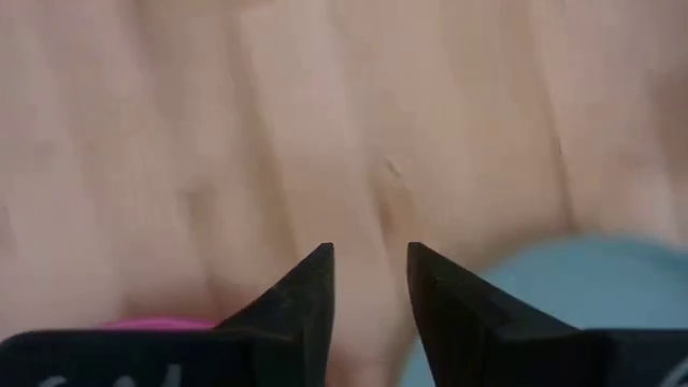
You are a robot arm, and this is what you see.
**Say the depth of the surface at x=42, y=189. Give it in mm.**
Roughly 170 mm.

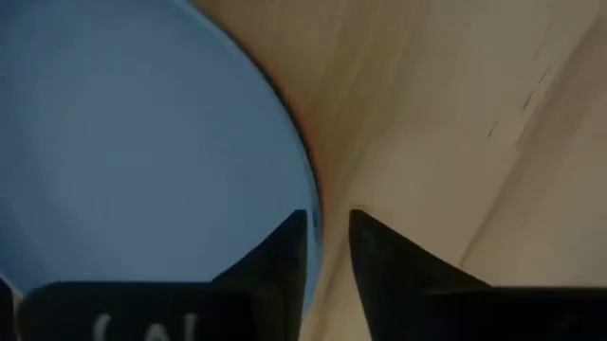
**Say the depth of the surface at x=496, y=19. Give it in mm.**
Roughly 154 mm.

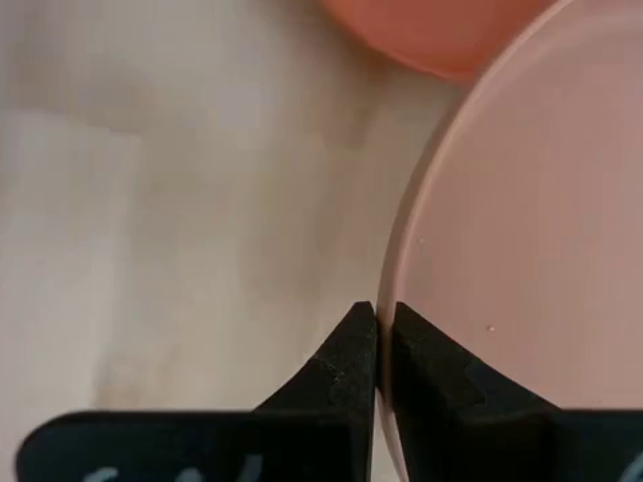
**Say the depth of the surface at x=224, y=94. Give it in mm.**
Roughly 173 mm.

